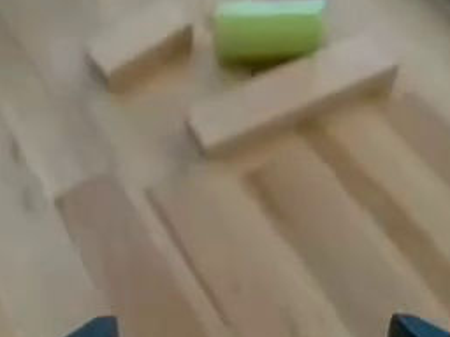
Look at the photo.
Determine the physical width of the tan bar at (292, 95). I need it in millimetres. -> I'd estimate 33 mm.
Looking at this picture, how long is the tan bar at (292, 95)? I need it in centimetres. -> Approximately 11.8 cm.
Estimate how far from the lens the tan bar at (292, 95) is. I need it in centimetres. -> The depth is 30.8 cm.
